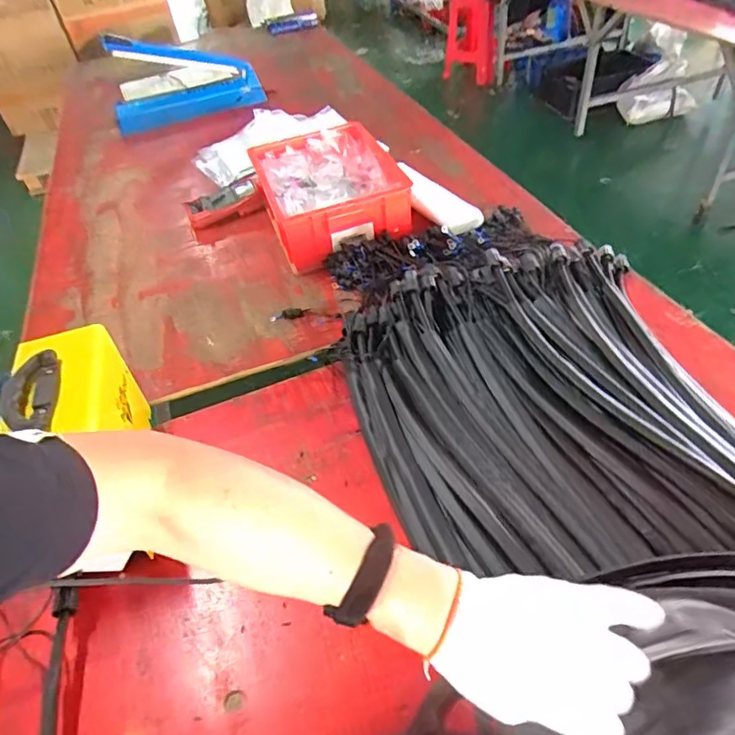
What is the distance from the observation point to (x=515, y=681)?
1.292 ft

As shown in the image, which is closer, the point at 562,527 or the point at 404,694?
the point at 404,694

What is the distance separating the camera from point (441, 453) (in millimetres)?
784

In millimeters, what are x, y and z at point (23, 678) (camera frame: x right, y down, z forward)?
(-423, 383, 658)

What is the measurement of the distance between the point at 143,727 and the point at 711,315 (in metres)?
2.22

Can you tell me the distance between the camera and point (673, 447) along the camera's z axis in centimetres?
74.4

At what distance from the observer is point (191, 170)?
1519mm

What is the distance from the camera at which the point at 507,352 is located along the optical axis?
2.917 ft

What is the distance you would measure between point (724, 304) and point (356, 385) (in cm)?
188.0

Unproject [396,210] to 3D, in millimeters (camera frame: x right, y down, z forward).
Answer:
(62, -336, 1143)

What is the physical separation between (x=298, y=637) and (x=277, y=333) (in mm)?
579

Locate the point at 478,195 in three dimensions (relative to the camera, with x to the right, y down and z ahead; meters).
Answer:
(0.306, -0.472, 1.465)

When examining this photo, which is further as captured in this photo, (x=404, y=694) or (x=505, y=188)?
(x=505, y=188)

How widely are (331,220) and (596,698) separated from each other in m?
0.94

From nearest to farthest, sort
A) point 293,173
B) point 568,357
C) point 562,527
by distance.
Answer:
1. point 562,527
2. point 568,357
3. point 293,173

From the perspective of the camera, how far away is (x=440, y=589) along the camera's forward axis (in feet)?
1.33

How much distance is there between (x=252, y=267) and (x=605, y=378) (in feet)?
2.65

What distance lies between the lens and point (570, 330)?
2.968ft

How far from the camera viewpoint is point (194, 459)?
1.232ft

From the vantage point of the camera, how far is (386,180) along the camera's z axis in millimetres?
1268

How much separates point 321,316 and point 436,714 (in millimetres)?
712

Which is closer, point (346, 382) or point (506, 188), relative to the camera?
point (346, 382)

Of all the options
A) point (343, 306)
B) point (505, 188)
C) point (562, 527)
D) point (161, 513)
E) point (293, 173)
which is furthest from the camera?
point (505, 188)
